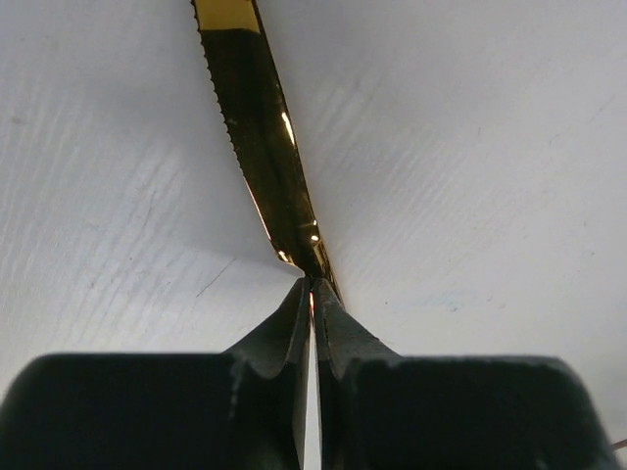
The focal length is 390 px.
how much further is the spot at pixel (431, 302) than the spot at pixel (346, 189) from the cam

Approximately 46 mm.

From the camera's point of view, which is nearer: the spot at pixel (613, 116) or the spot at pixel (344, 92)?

The spot at pixel (344, 92).

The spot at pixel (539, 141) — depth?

Approximately 139 mm.

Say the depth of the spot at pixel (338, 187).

Approximately 134 mm.

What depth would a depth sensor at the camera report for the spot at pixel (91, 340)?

Approximately 154 mm.

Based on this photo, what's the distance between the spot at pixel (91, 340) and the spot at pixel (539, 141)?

Approximately 189 mm.

